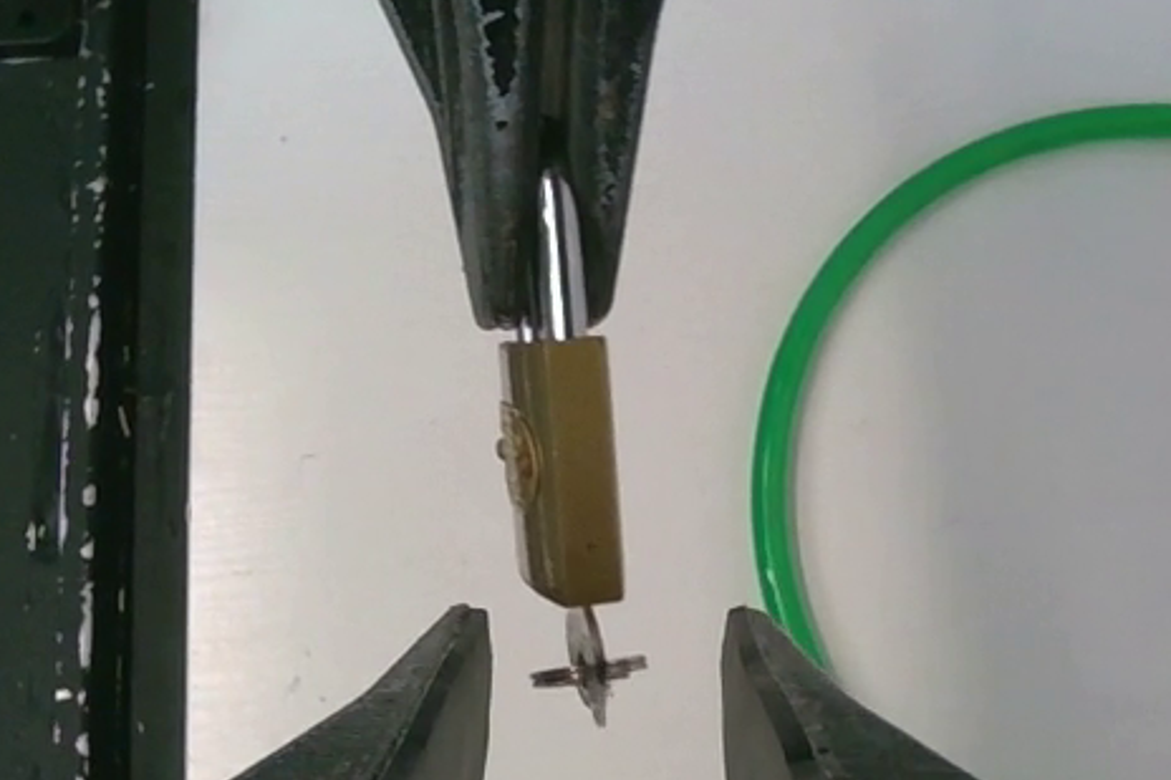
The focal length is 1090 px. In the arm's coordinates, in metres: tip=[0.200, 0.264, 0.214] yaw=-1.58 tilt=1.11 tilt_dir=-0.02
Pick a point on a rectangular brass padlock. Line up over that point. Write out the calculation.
Rectangular brass padlock: at (553, 412)
Where the gripper would land: (607, 630)
Gap right in the image ≈ -0.006 m
Gap up in the image ≈ 0.022 m
Image right, in the arm's axes = (cos(yaw), sin(yaw)) = (cos(-1.58), sin(-1.58)) = (-0.009, -1.000)
Image up, in the arm's axes = (-sin(yaw), cos(yaw)) = (1.000, -0.009)
Move = gap right * image right + gap up * image up = -0.006 * (-0.009, -1.000) + 0.022 * (1.000, -0.009) = (0.022, 0.006) m
Target = tip + move = (0.200, 0.264) + (0.022, 0.006) = (0.222, 0.270) m
Length of the move = sqrt(0.022^2 + 0.006^2) = 0.023 m
Already lined up (within 0.02 m)? 0.023 >= 0.02, so no
